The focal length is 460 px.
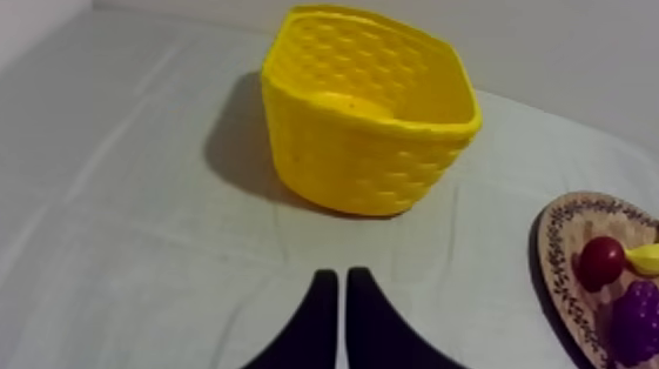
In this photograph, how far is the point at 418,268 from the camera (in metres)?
0.384

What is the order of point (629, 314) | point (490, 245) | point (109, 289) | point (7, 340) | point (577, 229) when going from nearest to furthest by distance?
point (7, 340)
point (109, 289)
point (629, 314)
point (490, 245)
point (577, 229)

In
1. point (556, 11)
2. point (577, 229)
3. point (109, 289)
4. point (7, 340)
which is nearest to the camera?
point (7, 340)

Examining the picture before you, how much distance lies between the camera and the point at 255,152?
1.489ft

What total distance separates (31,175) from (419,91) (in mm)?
428

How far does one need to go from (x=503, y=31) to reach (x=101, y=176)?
57.7 centimetres

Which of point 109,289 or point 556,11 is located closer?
point 109,289

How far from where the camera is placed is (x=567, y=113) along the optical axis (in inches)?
27.20

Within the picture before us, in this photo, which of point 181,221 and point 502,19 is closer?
point 181,221

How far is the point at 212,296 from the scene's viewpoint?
0.316m

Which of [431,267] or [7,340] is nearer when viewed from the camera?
[7,340]

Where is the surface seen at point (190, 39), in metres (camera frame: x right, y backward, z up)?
(-0.200, -0.609, 0.209)

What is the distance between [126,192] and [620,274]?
1.587 ft

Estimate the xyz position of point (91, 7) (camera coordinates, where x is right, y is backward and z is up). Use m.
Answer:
(-0.395, -0.635, 0.292)

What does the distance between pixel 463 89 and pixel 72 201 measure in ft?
1.253

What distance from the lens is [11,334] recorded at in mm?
244

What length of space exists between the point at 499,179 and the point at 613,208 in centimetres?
17.3

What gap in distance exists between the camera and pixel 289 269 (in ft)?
1.154

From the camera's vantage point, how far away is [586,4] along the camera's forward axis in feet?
1.887

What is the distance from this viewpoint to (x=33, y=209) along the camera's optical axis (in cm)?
33.1

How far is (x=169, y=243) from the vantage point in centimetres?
34.4

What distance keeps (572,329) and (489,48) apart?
450mm

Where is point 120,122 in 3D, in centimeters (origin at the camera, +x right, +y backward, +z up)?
(-22.1, -44.2, 6.5)
